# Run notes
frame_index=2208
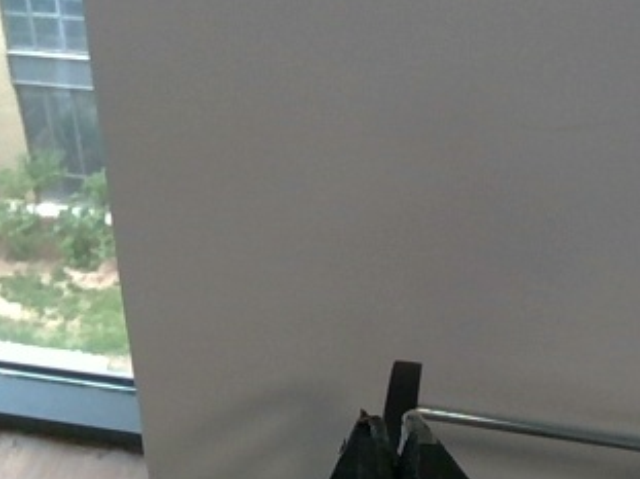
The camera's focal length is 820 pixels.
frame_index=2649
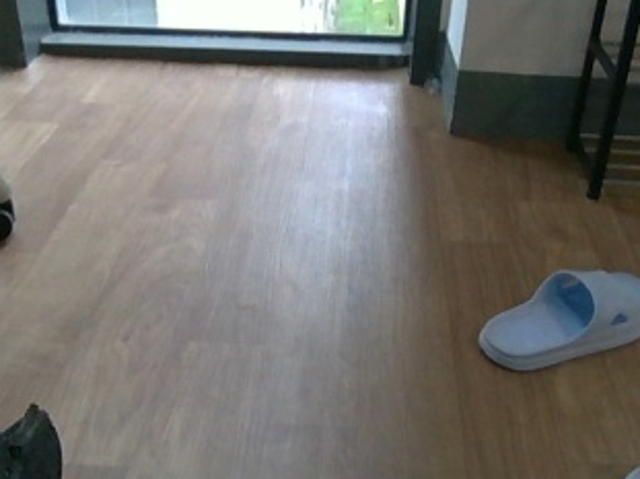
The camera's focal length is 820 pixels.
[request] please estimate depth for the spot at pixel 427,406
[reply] 82.8 cm.
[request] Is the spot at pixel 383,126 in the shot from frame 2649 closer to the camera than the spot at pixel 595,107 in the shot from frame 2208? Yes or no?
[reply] No.
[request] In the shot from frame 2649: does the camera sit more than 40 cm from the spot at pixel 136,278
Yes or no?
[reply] Yes.
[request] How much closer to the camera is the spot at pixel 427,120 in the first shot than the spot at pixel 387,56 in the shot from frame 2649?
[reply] 125.5 cm.
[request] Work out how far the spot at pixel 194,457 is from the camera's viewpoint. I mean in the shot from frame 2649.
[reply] 76.1 cm.
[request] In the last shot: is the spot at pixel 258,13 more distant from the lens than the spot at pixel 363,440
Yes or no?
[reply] Yes.
